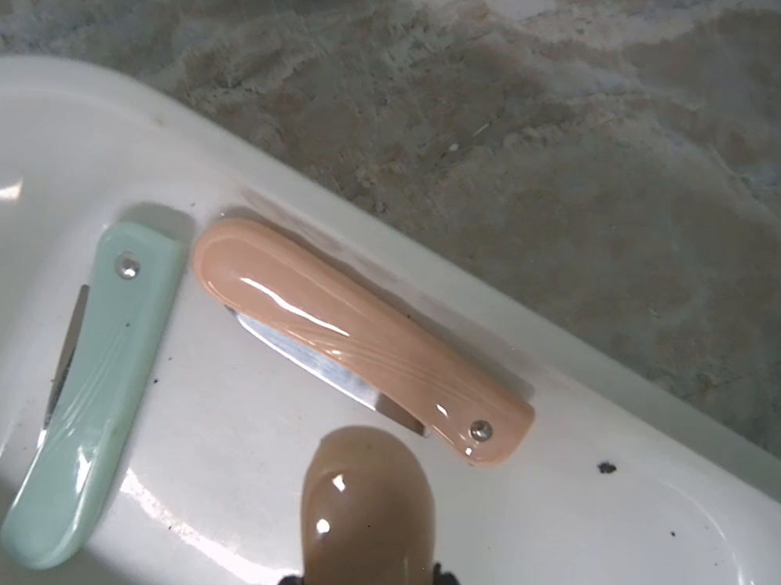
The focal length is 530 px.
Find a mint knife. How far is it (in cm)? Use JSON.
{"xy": [81, 390], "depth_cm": 14.3}
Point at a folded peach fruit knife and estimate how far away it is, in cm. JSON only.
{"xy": [366, 513], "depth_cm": 8.7}
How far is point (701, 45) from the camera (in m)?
0.140
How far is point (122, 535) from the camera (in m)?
0.153
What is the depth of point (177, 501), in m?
0.152
